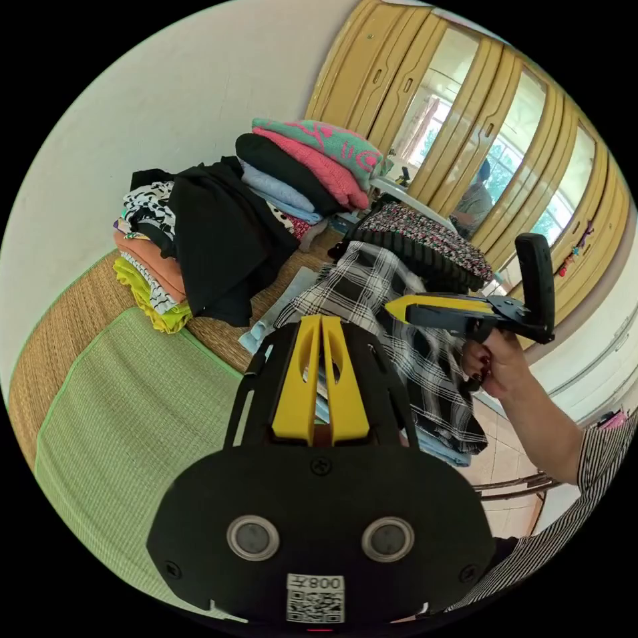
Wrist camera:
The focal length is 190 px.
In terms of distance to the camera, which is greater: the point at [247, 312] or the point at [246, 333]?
The point at [246, 333].
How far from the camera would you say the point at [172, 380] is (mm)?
Approximately 229 mm.
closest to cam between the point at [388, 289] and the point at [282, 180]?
The point at [388, 289].
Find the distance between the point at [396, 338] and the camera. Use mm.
Approximately 189 mm.
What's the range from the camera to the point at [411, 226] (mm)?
Approximately 432 mm.
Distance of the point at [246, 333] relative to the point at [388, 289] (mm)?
Approximately 230 mm.
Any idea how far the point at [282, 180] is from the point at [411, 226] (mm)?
Approximately 375 mm.
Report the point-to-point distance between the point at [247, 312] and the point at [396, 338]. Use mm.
Approximately 185 mm.
